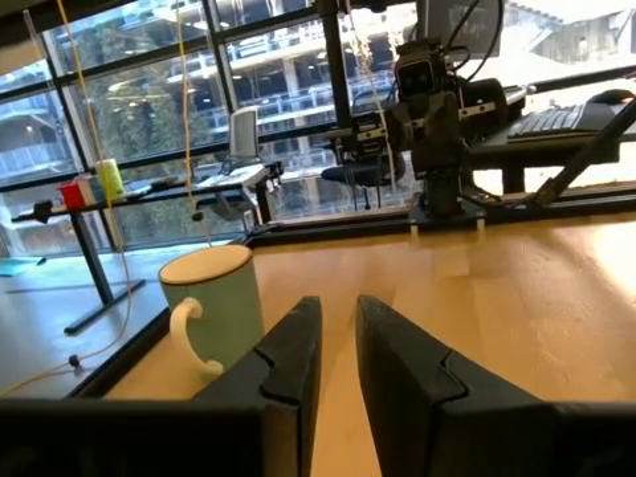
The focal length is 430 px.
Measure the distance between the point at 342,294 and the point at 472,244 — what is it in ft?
0.750

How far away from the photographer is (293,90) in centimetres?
337.8

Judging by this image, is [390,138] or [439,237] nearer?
[390,138]

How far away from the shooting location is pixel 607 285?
481mm

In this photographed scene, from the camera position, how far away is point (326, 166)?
11.430 ft

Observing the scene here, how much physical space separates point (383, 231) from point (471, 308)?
0.309 metres

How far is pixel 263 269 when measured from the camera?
0.725 meters

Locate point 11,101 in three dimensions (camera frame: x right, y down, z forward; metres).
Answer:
(-2.864, -1.280, 3.851)

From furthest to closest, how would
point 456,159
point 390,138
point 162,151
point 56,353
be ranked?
1. point 162,151
2. point 56,353
3. point 456,159
4. point 390,138

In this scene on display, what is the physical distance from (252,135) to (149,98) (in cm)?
117.7

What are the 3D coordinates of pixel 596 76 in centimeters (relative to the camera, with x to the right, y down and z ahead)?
(178.0, -103.9, 280.1)

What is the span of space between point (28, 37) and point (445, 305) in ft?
14.448

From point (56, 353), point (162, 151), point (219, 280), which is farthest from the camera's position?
point (162, 151)

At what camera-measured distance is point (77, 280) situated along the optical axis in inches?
143.96

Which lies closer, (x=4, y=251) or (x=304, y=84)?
(x=304, y=84)

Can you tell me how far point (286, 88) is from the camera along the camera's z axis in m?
3.379

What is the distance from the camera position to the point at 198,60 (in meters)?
3.426

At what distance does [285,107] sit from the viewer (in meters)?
3.424

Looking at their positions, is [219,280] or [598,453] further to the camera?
[219,280]

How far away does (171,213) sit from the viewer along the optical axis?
3804 mm

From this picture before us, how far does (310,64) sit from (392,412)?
3.495 meters

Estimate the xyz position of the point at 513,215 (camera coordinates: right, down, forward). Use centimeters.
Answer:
(32.1, -3.8, 71.7)

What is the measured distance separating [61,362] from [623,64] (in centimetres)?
383.0
